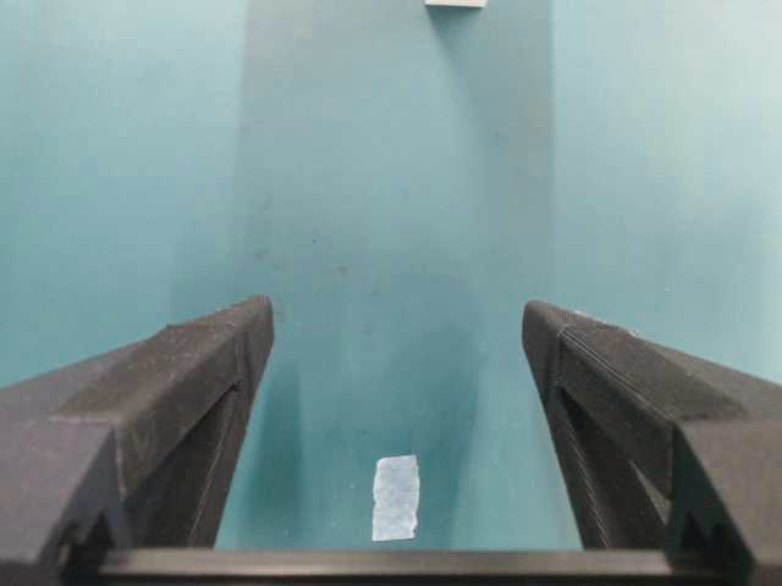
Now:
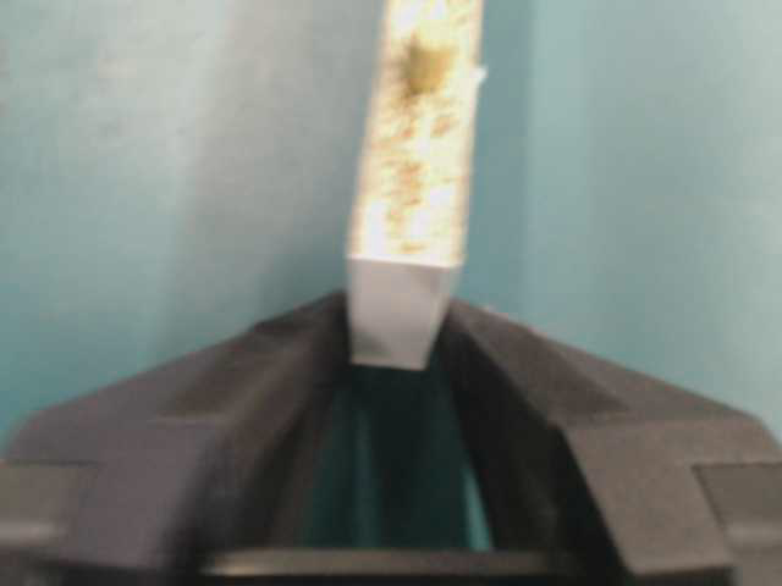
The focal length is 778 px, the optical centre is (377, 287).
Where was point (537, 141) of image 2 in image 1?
out of view
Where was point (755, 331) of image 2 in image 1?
out of view
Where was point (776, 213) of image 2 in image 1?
out of view
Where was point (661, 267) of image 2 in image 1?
out of view
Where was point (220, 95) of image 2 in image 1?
out of view
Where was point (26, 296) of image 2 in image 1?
out of view
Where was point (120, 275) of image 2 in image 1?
out of view
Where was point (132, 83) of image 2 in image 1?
out of view
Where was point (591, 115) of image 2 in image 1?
out of view
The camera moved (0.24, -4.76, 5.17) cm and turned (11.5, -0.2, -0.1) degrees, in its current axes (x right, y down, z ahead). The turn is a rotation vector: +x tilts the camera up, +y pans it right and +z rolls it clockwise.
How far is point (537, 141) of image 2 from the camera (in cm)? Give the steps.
In image 1: out of view, so can't triangulate
Estimated depth ~ 16.5 cm
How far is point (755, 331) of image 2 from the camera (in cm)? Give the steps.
In image 1: out of view, so can't triangulate
Estimated depth ~ 15.5 cm
